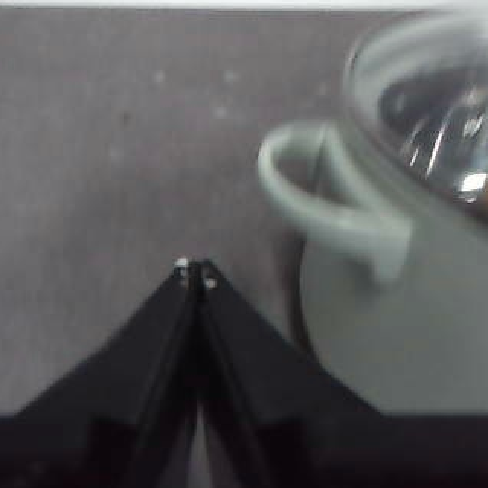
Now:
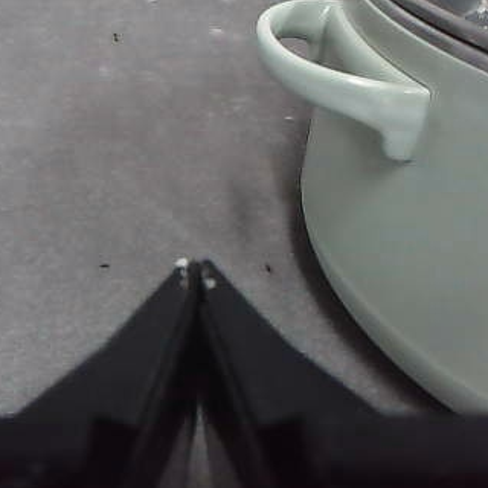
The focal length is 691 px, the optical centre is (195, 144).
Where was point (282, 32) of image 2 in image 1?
[280, 159]
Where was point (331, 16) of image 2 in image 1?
[325, 145]
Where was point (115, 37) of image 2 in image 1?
[124, 119]
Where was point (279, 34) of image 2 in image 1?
[277, 161]
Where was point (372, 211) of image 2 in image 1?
[362, 323]
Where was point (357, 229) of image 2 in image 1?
[349, 338]
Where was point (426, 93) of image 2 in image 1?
[407, 234]
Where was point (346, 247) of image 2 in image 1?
[339, 353]
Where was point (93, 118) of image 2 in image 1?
[104, 204]
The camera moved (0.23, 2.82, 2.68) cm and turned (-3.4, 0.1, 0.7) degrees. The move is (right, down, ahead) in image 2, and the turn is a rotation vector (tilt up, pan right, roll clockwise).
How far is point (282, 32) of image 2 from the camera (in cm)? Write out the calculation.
Match in image 1: (280, 159)
Lens distortion: small
Without the rotation = (280, 159) rotated by (3.4, -0.1, -0.7) degrees = (279, 117)
Shift in y = 117 - 32 = 85 px
Pixels from centre = 117 - 144 = -27 px
Depth = (focal length * move down - pixels from centre * move ahead) / shift = (691 * 2.82 - (-27) * 2.68) / 85 = (1948.62 - (-72.36)) / 85 = 2020.98 / 85 = 23.8 cm
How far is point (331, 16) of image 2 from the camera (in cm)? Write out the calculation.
Match in image 1: (325, 145)
Lens distortion: small
Without the rotation = (325, 145) rotated by (3.4, -0.1, -0.7) degrees = (324, 102)
Shift in y = 102 - 16 = 86 px
Pixels from centre = 102 - 144 = -42 px
Depth = (focal length * move down - pixels from centre * move ahead) / shift = (691 * 2.82 - (-42) * 2.68) / 86 = (1948.62 - (-112.56)) / 86 = 2061.18 / 86 = 24.0 cm
